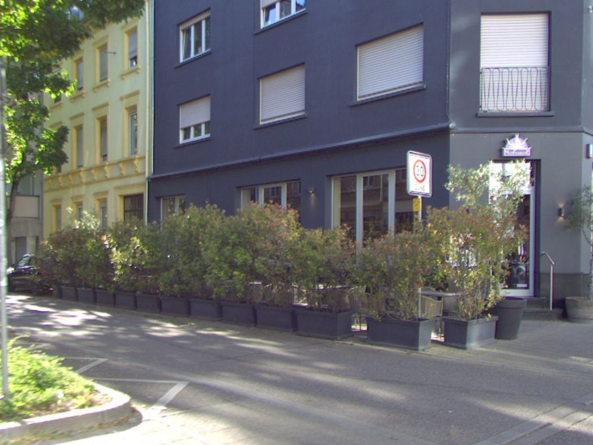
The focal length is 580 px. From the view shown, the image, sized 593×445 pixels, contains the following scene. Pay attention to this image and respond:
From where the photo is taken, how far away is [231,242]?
11.0m

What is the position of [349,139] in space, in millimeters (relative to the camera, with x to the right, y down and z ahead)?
(1266, -1951, 14648)

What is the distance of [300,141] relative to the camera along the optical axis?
1629 cm

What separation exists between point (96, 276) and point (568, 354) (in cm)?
1164

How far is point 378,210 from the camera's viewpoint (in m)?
20.5

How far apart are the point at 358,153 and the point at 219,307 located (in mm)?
5276

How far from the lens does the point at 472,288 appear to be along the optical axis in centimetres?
989

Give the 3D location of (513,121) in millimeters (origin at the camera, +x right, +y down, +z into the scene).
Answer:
(4602, -2071, 13145)

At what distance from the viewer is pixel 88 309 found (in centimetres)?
1451

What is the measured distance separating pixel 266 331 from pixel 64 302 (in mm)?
8262

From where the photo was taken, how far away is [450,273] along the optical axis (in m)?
9.20

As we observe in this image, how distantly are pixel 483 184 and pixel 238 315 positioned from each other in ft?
17.3

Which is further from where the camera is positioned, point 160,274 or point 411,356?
point 160,274

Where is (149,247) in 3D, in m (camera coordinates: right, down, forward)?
(-3.60, 0.58, 13.80)

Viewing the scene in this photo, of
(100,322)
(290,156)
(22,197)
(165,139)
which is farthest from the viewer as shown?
(22,197)

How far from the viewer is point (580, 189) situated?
511 inches

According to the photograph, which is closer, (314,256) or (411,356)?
(411,356)

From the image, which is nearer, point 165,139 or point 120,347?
point 120,347

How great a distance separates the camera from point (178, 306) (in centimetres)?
1333

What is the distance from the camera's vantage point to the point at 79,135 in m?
26.0

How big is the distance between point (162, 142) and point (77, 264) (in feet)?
21.5

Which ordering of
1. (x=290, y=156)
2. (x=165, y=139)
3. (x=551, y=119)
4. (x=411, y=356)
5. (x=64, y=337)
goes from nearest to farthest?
1. (x=411, y=356)
2. (x=64, y=337)
3. (x=551, y=119)
4. (x=290, y=156)
5. (x=165, y=139)

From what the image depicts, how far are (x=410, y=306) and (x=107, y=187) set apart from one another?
17646 mm
